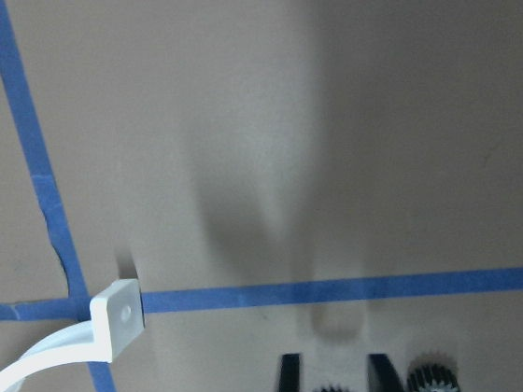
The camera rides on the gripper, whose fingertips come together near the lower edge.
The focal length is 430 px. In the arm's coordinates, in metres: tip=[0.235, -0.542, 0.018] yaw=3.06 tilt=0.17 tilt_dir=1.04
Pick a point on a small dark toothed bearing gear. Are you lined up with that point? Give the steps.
Small dark toothed bearing gear: pixel (432, 383)
Spot straight below the gripper: (334, 380)
Gap right in the picture ≈ 0.040 m
Gap up in the picture ≈ -0.014 m
Picture right, in the arm's axes = (cos(yaw), sin(yaw)) = (cos(3.06), sin(3.06)) = (-0.997, 0.082)
Picture up, in the arm's axes = (-sin(yaw), cos(yaw)) = (-0.082, -0.997)
Move = gap right × picture right + gap up × picture up = 0.040 × (-0.997, 0.082) + (-0.014) × (-0.082, -0.997) = (-0.039, 0.017) m
Target = tip + move = (0.235, -0.542) + (-0.039, 0.017) = (0.196, -0.525) m
Distance to move = √((-0.039)² + 0.017²) = 0.043 m
Lined up (within 0.02 m)? 0.043 ≥ 0.02, so no
